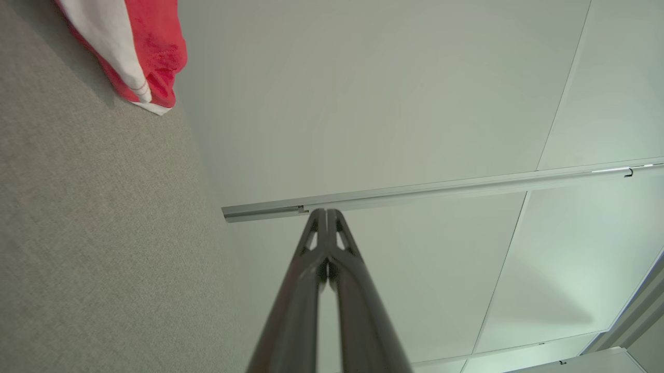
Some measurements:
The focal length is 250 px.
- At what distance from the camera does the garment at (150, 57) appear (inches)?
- Roughly 8.1in.
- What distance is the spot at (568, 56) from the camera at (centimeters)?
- Roughly 64.0cm.
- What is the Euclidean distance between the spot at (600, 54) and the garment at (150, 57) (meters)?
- Roughly 1.027m.
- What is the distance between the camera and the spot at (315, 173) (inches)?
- Roughly 29.3in.
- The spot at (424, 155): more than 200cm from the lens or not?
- No.
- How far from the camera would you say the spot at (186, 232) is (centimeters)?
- Roughly 30.9cm.
